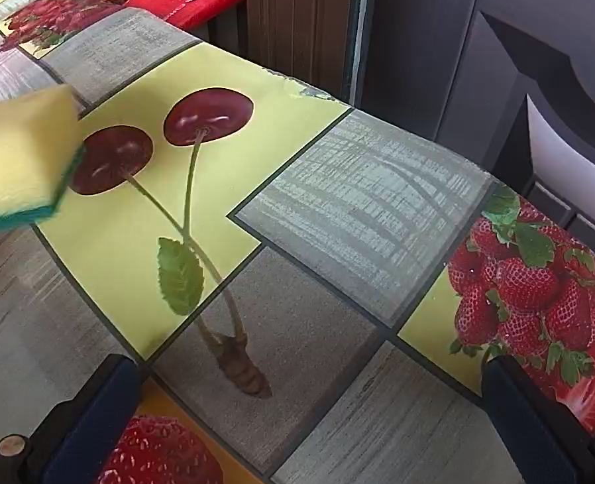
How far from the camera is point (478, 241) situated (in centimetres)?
13.0

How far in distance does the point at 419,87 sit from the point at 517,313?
352mm

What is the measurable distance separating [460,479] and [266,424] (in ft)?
0.185

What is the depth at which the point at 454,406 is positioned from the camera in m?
0.103

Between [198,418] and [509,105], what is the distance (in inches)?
15.40

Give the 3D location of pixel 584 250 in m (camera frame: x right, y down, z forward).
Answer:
(0.111, 0.003, 0.130)

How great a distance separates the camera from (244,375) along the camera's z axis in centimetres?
11.1

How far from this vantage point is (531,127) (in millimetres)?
352

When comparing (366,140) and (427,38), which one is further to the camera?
(427,38)

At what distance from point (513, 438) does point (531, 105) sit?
35.6 centimetres

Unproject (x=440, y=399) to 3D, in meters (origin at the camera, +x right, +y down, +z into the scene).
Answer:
(0.040, 0.045, 0.105)

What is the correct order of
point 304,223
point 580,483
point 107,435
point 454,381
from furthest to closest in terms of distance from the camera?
point 304,223
point 454,381
point 107,435
point 580,483

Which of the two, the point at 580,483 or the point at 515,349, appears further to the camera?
the point at 515,349

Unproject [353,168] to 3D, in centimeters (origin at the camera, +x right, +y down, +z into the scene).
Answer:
(2.0, -2.7, 14.8)

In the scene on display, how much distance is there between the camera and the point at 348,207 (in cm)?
13.9

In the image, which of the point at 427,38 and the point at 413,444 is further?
the point at 427,38

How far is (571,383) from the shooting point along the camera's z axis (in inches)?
4.05

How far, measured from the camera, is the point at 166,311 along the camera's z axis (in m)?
0.121

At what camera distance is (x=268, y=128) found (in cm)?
16.1

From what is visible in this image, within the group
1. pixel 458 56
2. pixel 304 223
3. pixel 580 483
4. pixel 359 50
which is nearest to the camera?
pixel 580 483

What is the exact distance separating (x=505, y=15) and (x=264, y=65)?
233 mm

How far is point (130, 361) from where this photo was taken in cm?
10.2

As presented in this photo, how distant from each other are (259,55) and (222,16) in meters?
0.228
